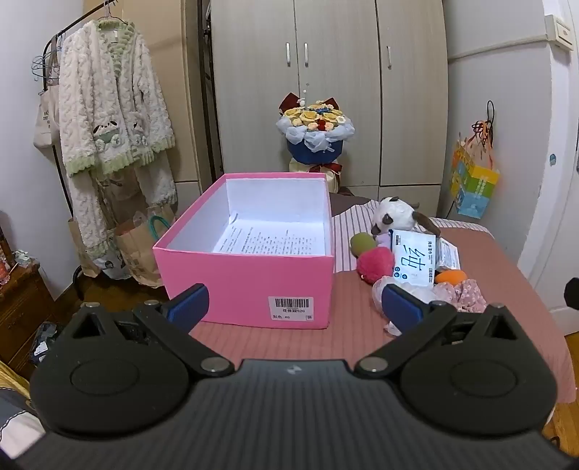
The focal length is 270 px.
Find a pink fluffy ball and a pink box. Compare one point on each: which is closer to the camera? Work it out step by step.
Pink fluffy ball: at (375, 263), depth ~ 36.7 cm
Pink box: at (256, 239), depth ~ 50.1 cm
Comparison: 36.7 < 50.1
Closer: pink fluffy ball
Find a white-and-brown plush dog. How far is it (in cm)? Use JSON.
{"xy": [393, 214], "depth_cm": 43.8}
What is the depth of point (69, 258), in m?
1.161
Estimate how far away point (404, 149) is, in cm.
111.2
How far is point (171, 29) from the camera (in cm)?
92.6
